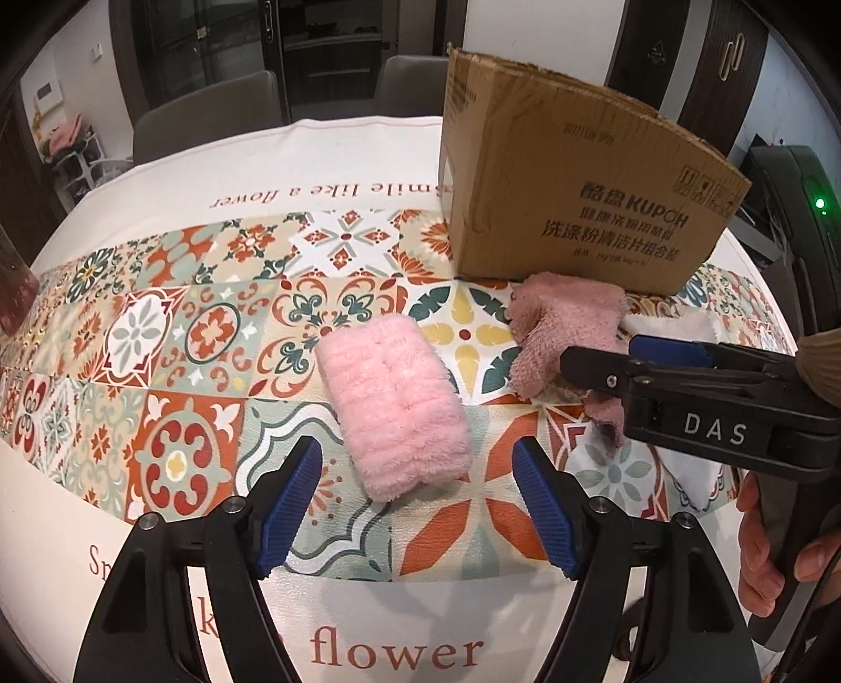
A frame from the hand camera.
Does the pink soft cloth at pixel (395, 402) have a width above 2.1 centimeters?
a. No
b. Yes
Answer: b.
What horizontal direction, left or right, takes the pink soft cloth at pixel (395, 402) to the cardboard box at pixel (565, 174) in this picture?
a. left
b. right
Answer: b.
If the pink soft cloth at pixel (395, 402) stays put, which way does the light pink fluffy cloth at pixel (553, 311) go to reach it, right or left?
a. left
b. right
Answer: a.
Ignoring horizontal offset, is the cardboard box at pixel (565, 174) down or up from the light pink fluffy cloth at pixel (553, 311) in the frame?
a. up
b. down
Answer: a.
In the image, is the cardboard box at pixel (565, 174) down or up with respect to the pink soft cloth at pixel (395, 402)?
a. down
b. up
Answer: b.
